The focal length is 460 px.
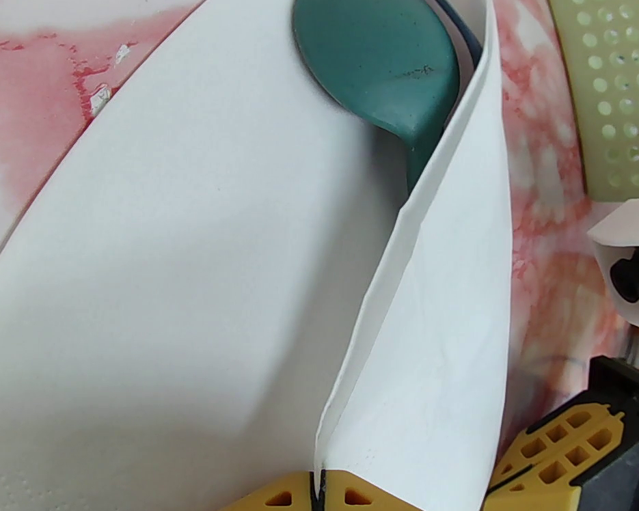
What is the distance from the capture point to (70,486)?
0.059m

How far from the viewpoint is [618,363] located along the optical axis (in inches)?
7.04

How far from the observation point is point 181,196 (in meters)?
0.075

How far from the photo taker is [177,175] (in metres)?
0.074

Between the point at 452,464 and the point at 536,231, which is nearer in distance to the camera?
the point at 452,464

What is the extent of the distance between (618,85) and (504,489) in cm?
23.4

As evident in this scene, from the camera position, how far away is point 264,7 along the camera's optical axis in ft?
0.280

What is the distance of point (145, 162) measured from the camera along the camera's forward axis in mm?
70

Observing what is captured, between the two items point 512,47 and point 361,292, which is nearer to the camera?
point 361,292

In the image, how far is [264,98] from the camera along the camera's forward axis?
0.086 meters

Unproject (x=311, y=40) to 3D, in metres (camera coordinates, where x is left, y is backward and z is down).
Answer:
(0.002, -0.090, -0.045)

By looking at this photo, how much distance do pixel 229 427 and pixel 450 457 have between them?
0.247 feet

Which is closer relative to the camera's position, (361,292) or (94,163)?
(94,163)

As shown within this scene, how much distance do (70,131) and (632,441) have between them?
0.186 metres

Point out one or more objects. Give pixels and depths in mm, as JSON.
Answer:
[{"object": "spoon", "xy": [376, 68], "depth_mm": 92}]

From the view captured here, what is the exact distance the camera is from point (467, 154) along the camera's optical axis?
0.331 feet

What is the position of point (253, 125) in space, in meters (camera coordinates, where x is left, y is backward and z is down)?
(0.012, -0.085, -0.025)
